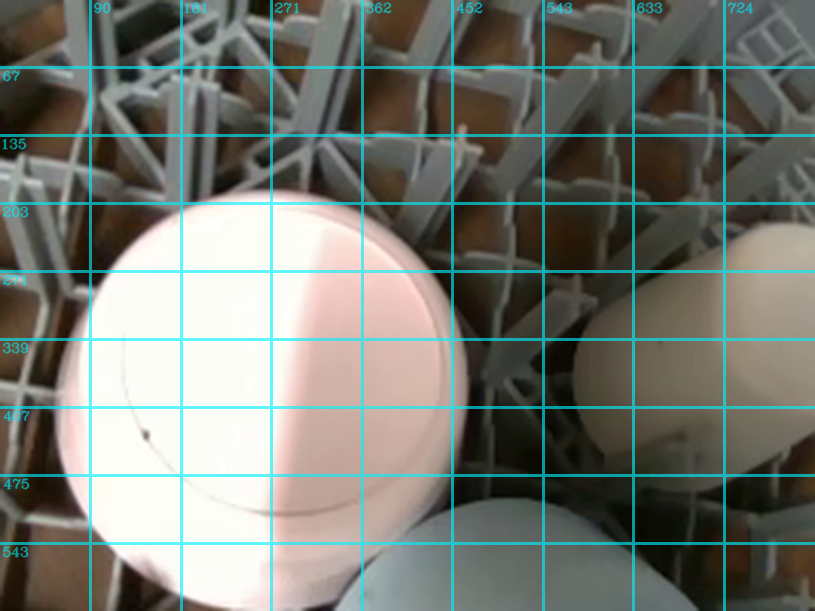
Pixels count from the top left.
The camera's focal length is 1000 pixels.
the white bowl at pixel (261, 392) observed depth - 24.8 centimetres.
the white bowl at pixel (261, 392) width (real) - 11.2 centimetres.
